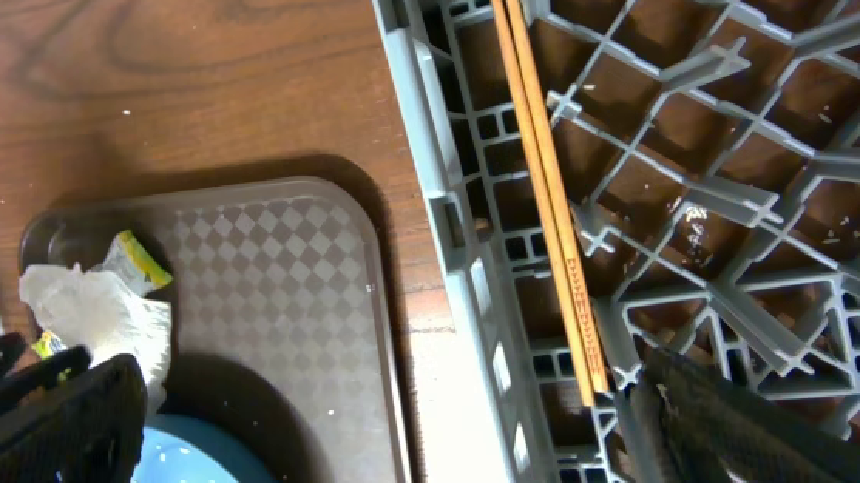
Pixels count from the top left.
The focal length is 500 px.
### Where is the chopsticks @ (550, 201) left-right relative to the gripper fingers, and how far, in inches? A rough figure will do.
3 inches right.

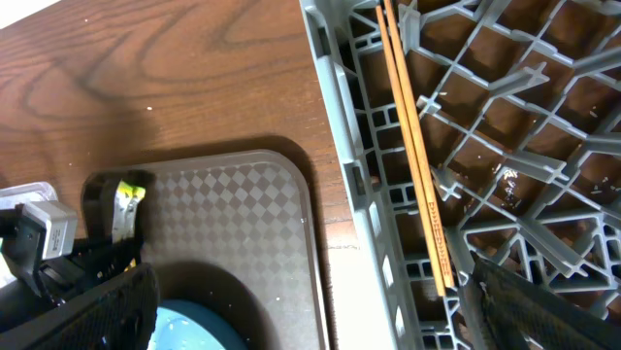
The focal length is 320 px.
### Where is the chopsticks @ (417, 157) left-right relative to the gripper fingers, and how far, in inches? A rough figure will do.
3 inches right.

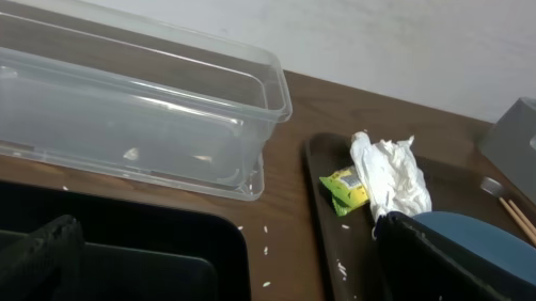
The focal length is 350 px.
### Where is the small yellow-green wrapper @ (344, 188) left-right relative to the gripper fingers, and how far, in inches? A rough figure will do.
5 inches right.

